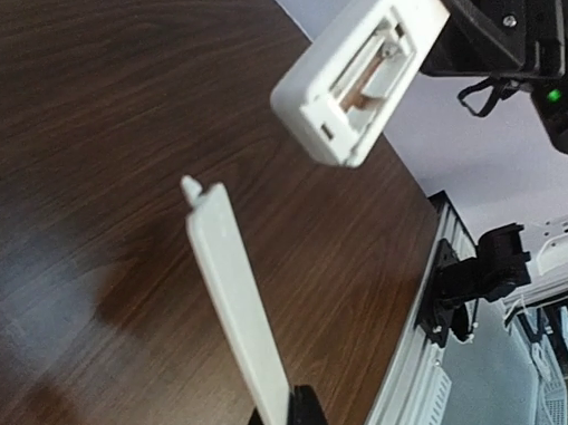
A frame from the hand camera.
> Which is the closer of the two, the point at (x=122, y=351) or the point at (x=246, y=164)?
point at (x=122, y=351)
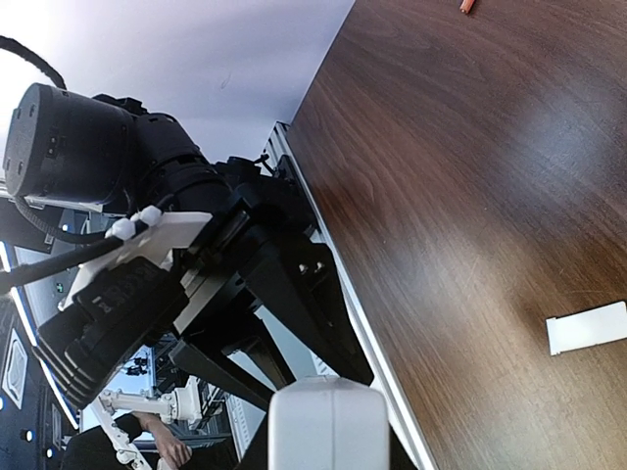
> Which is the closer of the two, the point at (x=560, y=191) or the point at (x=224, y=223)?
point at (x=224, y=223)
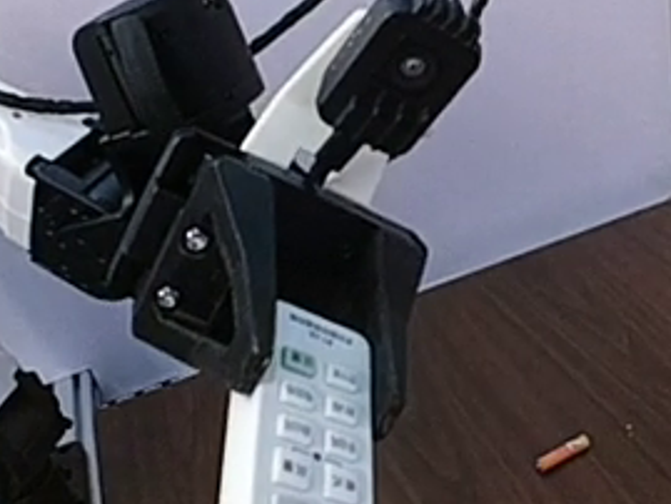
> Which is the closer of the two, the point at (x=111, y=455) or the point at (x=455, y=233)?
point at (x=111, y=455)
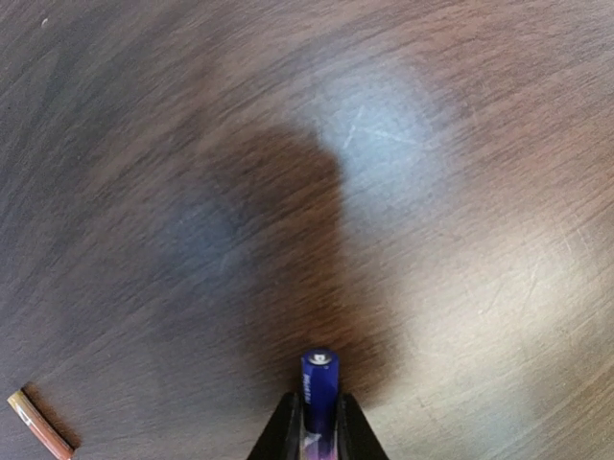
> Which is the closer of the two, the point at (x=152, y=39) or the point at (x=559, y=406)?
point at (x=152, y=39)
